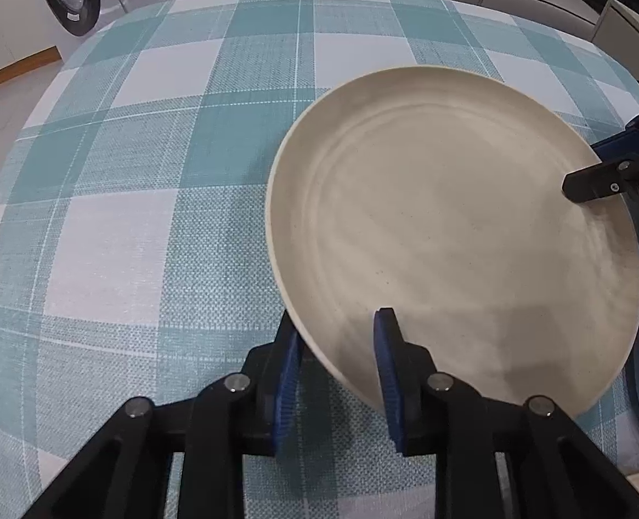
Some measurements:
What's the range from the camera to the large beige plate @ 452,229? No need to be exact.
The camera is 15 cm from the large beige plate @ 452,229.
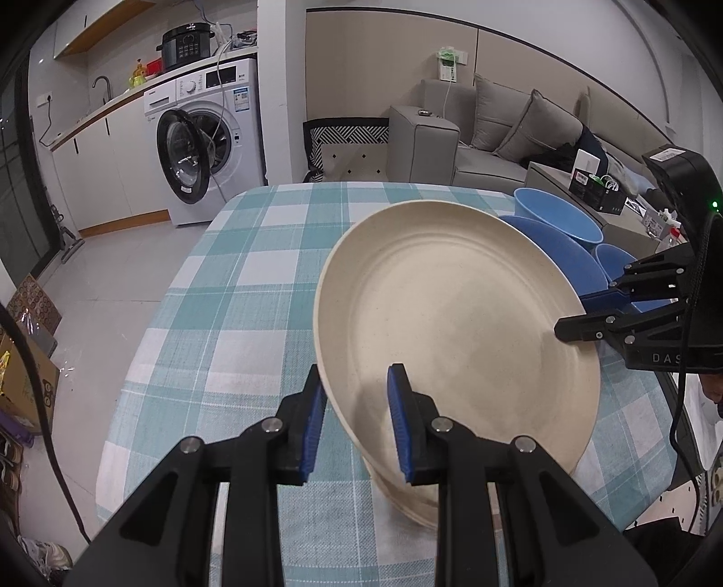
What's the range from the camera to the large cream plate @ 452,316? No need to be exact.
The camera is 16 cm from the large cream plate @ 452,316.
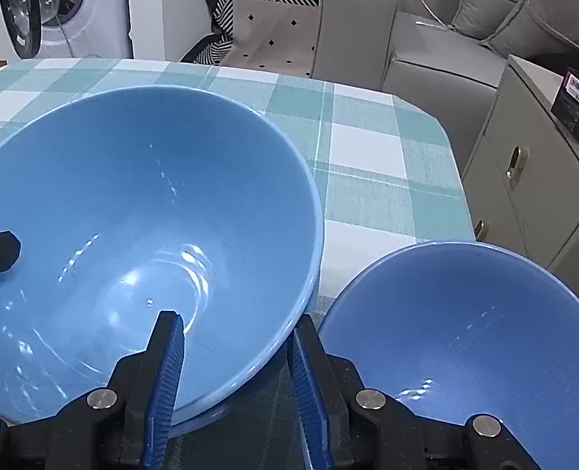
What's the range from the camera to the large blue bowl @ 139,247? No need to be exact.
The camera is 21 cm from the large blue bowl @ 139,247.
